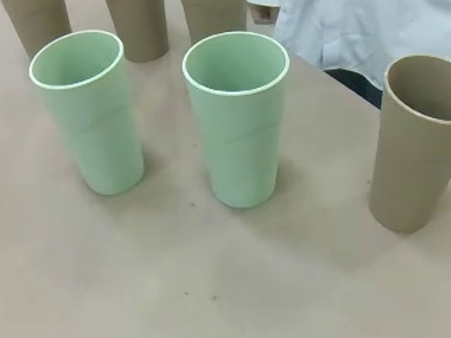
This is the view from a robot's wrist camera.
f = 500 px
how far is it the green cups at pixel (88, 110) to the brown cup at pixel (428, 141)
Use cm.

28.9 centimeters

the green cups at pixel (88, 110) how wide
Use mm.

73 millimeters

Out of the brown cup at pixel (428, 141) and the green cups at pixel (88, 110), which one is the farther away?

the green cups

